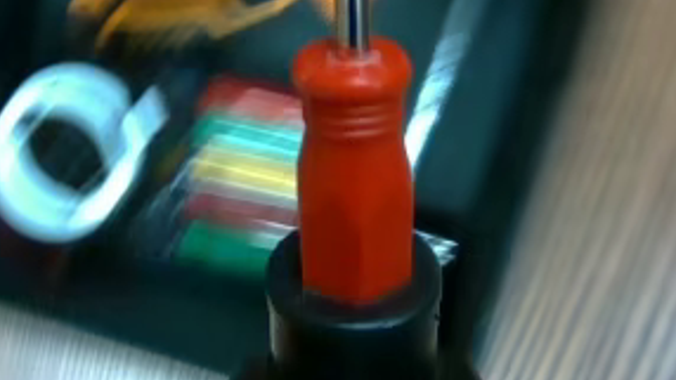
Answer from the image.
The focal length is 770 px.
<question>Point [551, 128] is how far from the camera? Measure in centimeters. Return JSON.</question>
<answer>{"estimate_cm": 27.7}</answer>
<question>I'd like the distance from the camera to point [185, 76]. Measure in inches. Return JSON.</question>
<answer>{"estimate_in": 10.8}</answer>
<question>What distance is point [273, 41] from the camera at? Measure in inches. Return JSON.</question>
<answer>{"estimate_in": 10.7}</answer>
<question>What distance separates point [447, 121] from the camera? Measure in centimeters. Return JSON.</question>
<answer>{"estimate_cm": 27.8}</answer>
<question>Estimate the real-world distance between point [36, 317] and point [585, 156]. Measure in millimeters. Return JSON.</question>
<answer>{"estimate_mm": 195}</answer>
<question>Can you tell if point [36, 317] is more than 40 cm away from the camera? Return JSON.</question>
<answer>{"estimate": false}</answer>
